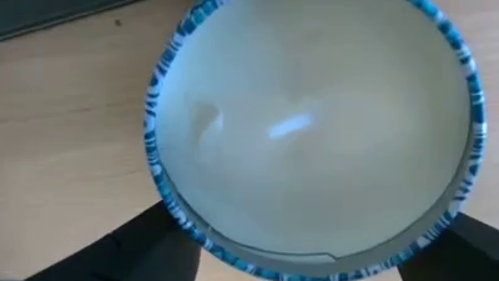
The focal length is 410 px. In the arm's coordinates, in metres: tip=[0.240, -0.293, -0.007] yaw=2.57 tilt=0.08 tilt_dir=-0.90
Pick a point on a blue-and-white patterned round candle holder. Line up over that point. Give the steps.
Blue-and-white patterned round candle holder: pixel (314, 123)
Going straight down, the gripper lands at: (300, 202)
Gap right in the image ≈ 0.001 m
Gap up in the image ≈ 0.029 m
Image right, in the arm's axes = (cos(yaw), sin(yaw)) = (cos(2.57), sin(2.57)) = (-0.841, 0.541)
Image up, in the arm's axes = (-sin(yaw), cos(yaw)) = (-0.541, -0.841)
Move = gap right * image right + gap up * image up = 0.001 * (-0.841, 0.541) + 0.029 * (-0.541, -0.841) = (-0.017, -0.024) m
Goal = tip + move = (0.240, -0.293) + (-0.017, -0.024) = (0.223, -0.317) m
Length of the move = sqrt((-0.017)^2 + (-0.024)^2) = 0.029 m
Lined up to begin with (within 0.02 m)? 0.029 >= 0.02, so no
